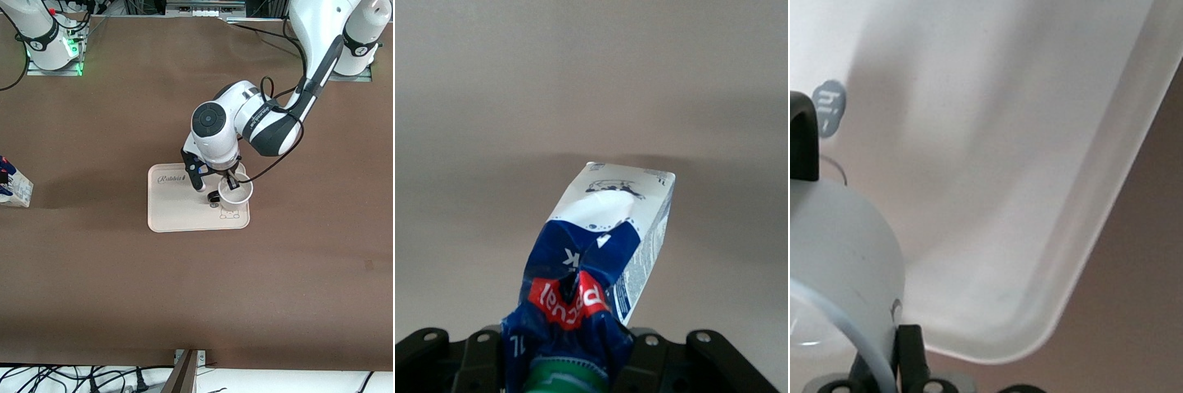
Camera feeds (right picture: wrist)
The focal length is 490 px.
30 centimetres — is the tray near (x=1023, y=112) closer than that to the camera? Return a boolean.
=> True
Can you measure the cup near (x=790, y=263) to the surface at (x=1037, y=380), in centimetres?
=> 21.0 centimetres
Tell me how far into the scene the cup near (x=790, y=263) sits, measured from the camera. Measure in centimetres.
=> 11.4 centimetres
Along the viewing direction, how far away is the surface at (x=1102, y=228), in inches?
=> 10.3 inches
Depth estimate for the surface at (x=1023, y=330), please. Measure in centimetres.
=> 27.3 centimetres
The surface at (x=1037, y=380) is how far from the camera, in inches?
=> 11.4 inches
